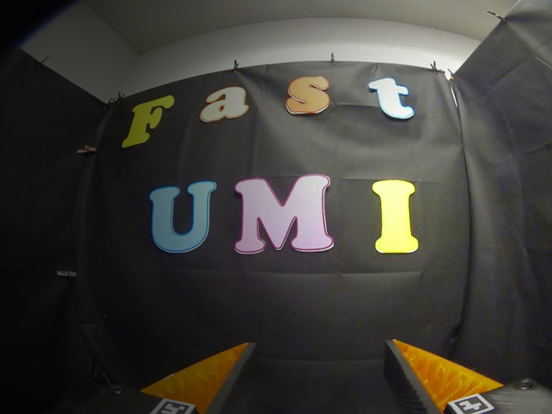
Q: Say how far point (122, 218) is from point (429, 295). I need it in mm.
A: 1359
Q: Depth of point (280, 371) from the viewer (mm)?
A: 790
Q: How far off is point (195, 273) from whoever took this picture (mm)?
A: 949
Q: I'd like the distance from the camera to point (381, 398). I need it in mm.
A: 710
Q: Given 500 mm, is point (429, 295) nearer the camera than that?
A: no
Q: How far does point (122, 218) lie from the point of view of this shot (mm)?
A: 1070
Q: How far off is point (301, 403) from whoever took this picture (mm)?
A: 741
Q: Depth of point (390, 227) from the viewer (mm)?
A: 910
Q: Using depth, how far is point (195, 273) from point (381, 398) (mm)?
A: 947
